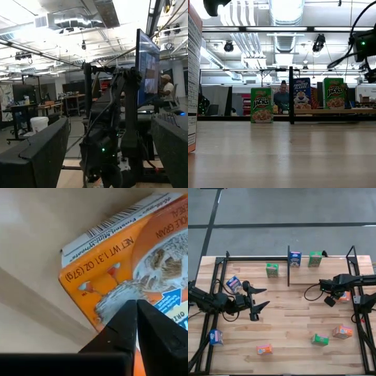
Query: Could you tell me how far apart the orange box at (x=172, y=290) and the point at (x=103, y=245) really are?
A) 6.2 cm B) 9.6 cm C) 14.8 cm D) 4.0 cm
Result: D
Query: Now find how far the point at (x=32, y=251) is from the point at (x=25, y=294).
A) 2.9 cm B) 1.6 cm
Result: A
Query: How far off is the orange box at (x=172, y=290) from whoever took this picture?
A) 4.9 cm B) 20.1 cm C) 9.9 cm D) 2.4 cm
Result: C
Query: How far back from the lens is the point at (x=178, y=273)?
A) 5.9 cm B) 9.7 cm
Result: B
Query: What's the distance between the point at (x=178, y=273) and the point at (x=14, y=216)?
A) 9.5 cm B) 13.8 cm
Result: A
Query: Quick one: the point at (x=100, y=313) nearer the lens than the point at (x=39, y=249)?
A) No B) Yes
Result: B
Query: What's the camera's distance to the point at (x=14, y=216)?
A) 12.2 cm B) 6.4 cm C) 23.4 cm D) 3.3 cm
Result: A
